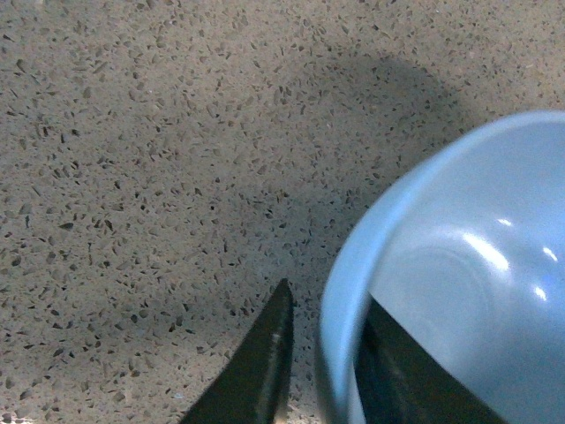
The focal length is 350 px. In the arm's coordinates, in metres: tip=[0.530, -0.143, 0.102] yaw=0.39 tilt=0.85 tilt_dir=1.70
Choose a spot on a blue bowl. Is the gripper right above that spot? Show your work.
Blue bowl: at (459, 291)
Going straight down, the gripper lands at: (313, 291)
Offset right in the picture ≈ 0.067 m
Offset up in the picture ≈ 0.004 m
Picture right, in the arm's axes = (cos(yaw), sin(yaw)) = (cos(0.39), sin(0.39)) = (0.925, 0.380)
Picture up, in the arm's axes = (-sin(yaw), cos(yaw)) = (-0.380, 0.925)
Move = offset right · picture right + offset up · picture up = 0.067 · (0.925, 0.380) + 0.004 · (-0.380, 0.925) = (0.060, 0.029) m
Goal = tip + move = (0.530, -0.143) + (0.060, 0.029) = (0.590, -0.114) m
Length of the move = √(0.060² + 0.029²) = 0.067 m
Lined up (within 0.02 m)? 0.067 ≥ 0.02, so no
